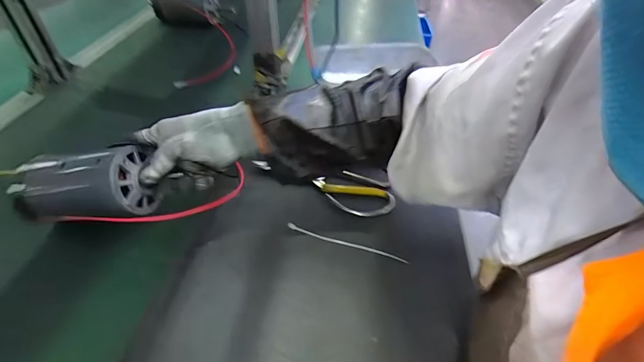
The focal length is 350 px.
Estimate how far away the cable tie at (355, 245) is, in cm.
42.7
